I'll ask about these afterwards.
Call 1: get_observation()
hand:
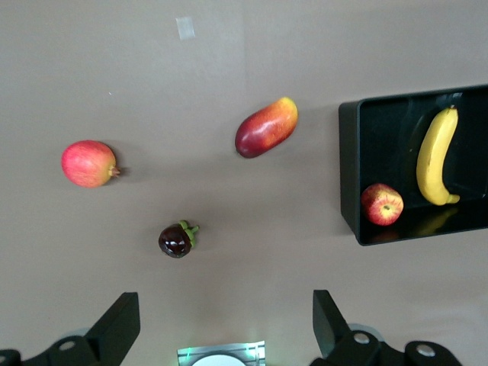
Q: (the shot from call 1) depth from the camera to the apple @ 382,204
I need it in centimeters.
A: The camera is 51.3 cm from the apple @ 382,204.
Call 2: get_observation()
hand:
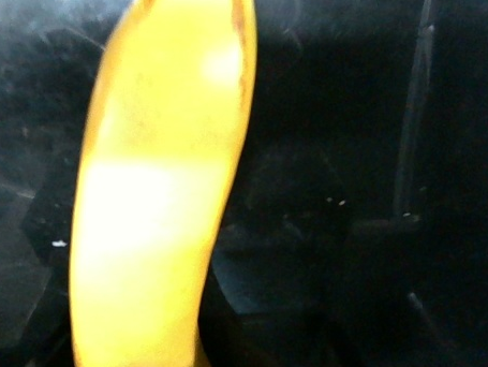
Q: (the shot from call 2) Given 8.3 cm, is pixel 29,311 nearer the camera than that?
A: No
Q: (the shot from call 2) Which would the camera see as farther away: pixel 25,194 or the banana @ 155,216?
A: Pixel 25,194 is farther.
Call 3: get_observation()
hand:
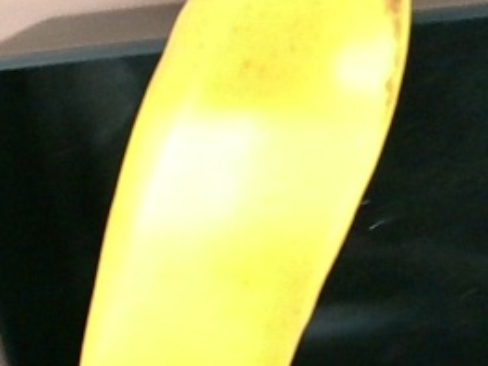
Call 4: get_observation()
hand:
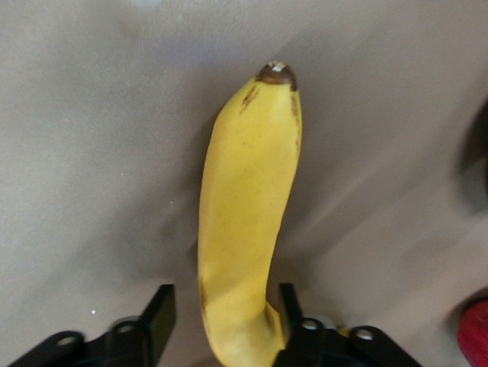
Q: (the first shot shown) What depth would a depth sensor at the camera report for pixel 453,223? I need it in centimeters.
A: It's 52.0 cm away.
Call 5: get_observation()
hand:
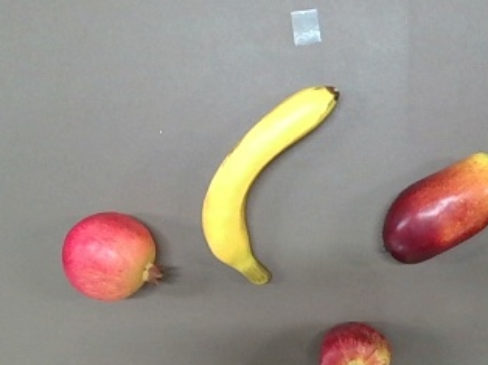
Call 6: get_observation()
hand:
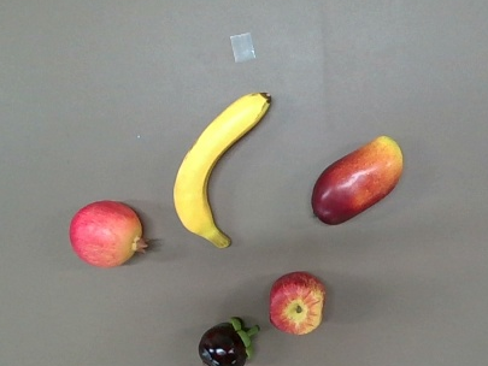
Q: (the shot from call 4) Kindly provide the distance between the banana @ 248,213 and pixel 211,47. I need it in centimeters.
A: It's about 6.7 cm.
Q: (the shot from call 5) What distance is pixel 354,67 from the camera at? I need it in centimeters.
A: 53.9 cm from the camera.
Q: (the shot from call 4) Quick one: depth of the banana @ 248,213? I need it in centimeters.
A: 11.3 cm from the camera.
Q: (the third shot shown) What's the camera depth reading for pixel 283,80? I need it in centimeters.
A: The camera is 9.8 cm from pixel 283,80.
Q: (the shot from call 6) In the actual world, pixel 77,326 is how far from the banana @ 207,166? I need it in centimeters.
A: approx 27.9 cm
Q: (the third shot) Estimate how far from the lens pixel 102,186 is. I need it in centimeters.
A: 32.4 cm from the camera.
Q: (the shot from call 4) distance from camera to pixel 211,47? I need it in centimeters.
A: Depth: 11.7 cm.
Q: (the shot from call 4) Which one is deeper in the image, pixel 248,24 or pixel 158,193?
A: pixel 158,193
